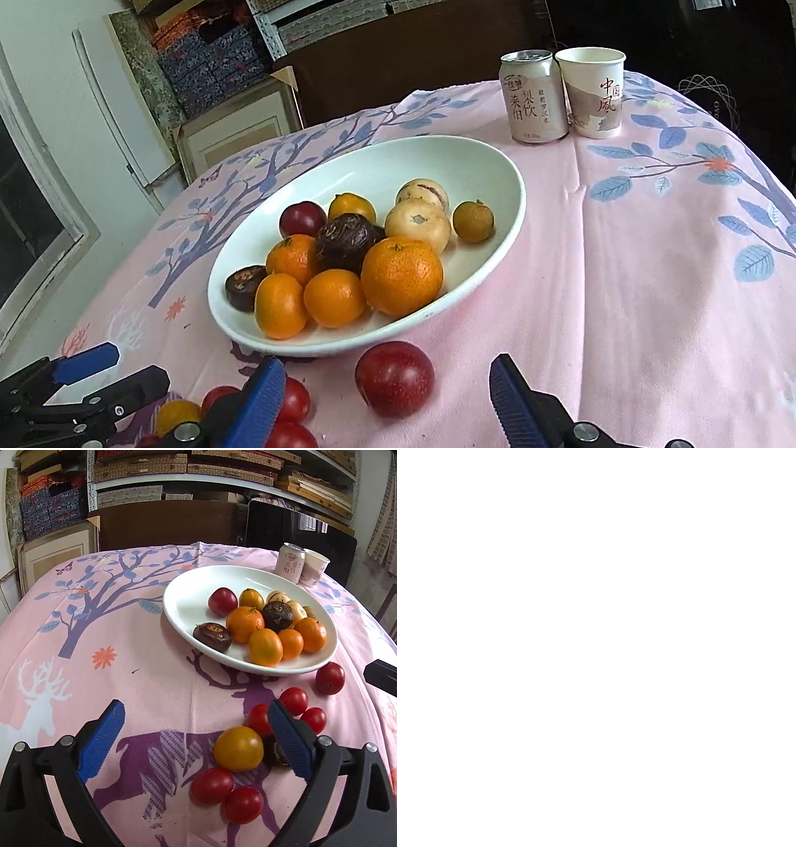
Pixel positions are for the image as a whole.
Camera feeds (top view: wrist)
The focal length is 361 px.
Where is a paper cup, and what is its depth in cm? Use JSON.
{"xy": [594, 95], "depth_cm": 26.7}
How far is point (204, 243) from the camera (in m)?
0.414
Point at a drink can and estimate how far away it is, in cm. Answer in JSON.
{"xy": [532, 104], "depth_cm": 30.0}
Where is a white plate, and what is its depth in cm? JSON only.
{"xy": [445, 162], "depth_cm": 31.5}
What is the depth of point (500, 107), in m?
0.420
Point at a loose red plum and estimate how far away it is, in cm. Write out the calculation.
Location: (395, 378)
Edges: (364, 399), (428, 358)
Apparent size = sqrt((428 - 364)^2 + (399 - 358)^2) = 76 px
Actual size ≈ 3.6 cm
Distance from the camera = focal length * actual size / apparent size = 361 * 3.6 / 76 = 17.1 cm
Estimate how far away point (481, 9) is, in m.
0.829
